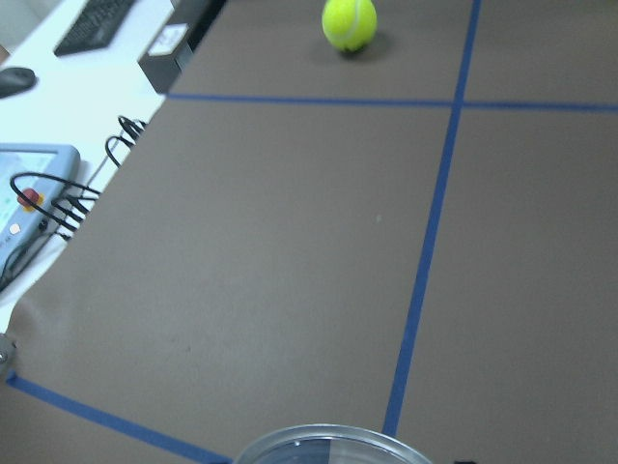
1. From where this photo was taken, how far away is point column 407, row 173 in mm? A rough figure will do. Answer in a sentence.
It's 459mm away.
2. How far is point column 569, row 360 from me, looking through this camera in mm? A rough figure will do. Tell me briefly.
Depth: 323mm.
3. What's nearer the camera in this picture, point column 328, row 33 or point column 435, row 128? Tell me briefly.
Point column 435, row 128, I think.
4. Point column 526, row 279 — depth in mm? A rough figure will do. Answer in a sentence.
I'd say 365mm.
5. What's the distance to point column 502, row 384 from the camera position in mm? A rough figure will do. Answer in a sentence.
The depth is 325mm.
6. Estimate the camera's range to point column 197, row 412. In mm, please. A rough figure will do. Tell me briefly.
367mm or so.
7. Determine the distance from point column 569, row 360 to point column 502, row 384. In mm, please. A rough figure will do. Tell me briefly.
51mm
